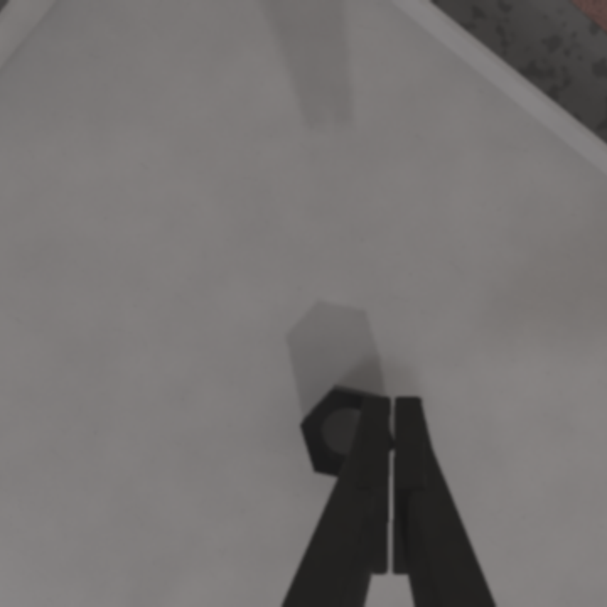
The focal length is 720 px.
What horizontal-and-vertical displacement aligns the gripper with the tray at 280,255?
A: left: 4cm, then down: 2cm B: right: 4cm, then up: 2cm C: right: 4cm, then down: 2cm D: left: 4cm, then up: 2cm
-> D
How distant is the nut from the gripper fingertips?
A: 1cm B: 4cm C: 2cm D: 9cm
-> B
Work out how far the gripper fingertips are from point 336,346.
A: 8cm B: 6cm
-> B
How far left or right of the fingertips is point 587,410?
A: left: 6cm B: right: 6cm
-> B
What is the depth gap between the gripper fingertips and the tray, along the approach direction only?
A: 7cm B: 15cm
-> A
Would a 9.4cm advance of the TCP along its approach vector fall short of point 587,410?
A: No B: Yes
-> A
